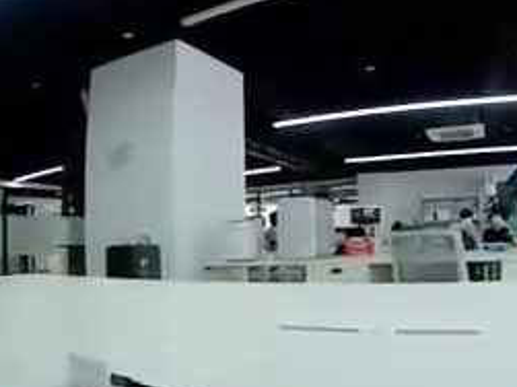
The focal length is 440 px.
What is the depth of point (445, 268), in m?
2.087
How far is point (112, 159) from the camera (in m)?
3.540
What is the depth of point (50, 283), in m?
1.411
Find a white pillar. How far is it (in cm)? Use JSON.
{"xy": [163, 173], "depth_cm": 329.2}
